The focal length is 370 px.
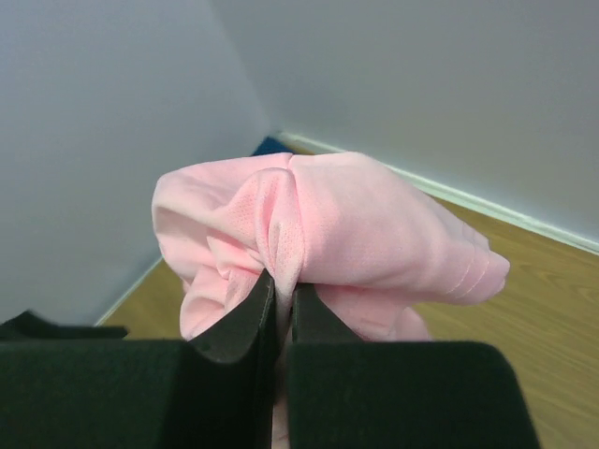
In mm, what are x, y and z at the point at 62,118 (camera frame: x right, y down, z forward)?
(-412, -186, 624)

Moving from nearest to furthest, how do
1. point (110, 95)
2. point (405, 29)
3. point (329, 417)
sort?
point (329, 417) → point (405, 29) → point (110, 95)

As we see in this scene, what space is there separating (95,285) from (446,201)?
73.4 cm

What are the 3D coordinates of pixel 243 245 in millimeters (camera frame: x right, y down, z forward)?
(-22, 7, 142)

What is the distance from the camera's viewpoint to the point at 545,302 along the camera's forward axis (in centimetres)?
49.8

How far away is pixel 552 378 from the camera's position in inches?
17.59

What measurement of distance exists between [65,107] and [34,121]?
5.3 centimetres

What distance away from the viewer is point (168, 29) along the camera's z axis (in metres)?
0.687

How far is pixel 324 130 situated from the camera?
0.804m

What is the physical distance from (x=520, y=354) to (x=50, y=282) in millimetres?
822

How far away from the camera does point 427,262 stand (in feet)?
0.462

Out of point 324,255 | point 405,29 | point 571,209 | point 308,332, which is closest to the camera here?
point 308,332

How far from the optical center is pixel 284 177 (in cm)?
13.2

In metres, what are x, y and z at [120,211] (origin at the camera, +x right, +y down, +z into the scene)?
(-0.379, -0.030, 0.761)

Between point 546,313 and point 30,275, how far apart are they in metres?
0.865

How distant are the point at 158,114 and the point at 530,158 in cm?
66.0

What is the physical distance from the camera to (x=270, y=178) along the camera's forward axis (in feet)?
0.435

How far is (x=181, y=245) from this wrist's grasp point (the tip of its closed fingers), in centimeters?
5.1

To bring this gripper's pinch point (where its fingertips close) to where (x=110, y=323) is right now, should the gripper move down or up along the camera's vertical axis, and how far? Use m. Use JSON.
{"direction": "down", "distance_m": 0.181}

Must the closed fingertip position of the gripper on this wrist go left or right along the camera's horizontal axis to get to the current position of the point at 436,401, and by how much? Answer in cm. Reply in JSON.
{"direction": "right", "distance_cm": 1.7}

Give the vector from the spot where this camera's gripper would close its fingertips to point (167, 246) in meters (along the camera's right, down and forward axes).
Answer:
(-0.055, -0.011, 0.017)

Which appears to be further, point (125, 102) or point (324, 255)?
point (125, 102)

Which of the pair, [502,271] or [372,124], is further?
[372,124]

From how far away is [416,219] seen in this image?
0.141 meters

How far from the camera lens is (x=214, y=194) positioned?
5.88 inches

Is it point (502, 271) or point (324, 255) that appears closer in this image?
point (324, 255)

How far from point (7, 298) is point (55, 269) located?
9.0 centimetres
